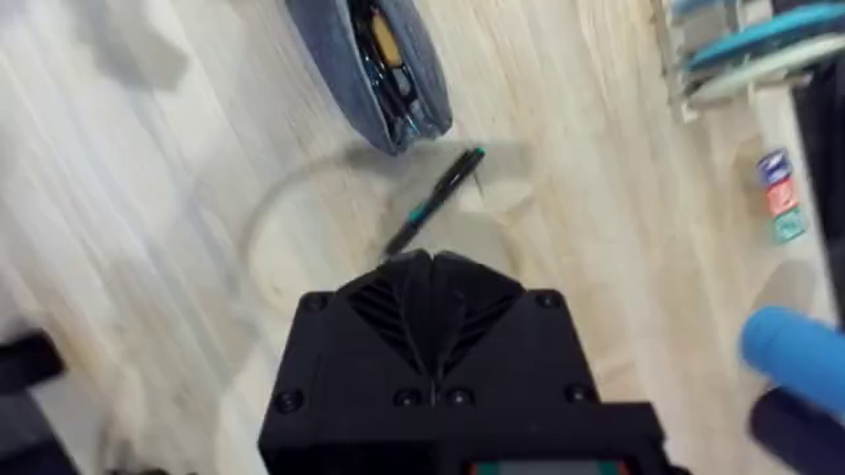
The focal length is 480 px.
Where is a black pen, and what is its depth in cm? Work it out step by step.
Pixel: (436, 205)
Edge pixels: (385, 253), (480, 147)
Span in the image = sqrt((480 - 385)^2 + (253 - 147)^2) = 142 px
Physical span: about 13.0 cm
Distance from the camera = focal length * physical span / span in the image = 480 * 13.0 / 142 = 43.9 cm
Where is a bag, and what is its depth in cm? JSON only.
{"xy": [376, 60], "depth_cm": 39.2}
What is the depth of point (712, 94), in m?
0.394
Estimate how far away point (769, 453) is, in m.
0.546
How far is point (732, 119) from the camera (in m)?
0.466
